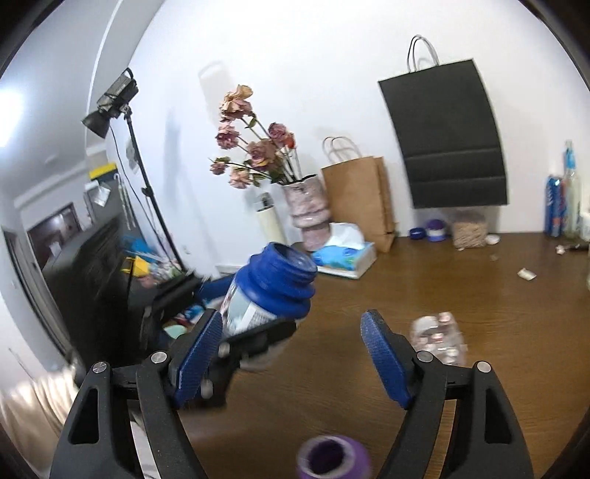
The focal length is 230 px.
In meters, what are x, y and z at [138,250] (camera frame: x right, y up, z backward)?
(-1.641, 0.001, -2.037)

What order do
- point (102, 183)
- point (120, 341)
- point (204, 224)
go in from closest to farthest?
point (120, 341)
point (204, 224)
point (102, 183)

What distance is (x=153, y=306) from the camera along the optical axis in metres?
0.161

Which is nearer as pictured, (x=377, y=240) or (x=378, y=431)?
(x=378, y=431)

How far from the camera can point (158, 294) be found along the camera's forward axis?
17.6 cm

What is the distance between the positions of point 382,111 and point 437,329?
551mm

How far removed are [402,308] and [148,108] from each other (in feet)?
5.944

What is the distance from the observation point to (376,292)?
17.91 inches

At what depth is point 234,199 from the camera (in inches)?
41.09

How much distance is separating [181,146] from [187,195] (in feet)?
1.050

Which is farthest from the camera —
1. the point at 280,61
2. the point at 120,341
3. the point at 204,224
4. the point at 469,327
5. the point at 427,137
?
the point at 204,224

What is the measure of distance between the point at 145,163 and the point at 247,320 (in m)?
1.916

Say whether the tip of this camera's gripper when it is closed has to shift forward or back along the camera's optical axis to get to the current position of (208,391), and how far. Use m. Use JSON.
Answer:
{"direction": "back", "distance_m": 0.030}

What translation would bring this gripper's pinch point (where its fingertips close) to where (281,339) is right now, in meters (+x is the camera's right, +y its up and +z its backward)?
(-0.008, -0.022, -0.012)

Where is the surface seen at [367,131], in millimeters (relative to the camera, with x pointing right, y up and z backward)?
(216, 338, -555)

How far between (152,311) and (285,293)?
0.113 m

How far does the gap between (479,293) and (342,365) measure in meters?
0.294

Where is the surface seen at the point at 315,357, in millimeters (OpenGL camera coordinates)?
(40, -182, -351)

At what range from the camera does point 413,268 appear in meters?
0.480

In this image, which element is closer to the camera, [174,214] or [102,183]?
[174,214]

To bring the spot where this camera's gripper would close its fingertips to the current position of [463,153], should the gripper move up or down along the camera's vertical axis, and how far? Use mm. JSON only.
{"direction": "up", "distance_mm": 242}

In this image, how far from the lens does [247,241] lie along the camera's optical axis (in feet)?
3.727

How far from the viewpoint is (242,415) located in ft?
0.892

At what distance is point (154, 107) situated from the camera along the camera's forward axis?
1.085 m

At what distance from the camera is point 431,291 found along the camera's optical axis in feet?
1.263

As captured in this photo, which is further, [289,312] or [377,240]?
[377,240]

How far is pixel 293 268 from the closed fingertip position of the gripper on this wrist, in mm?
29
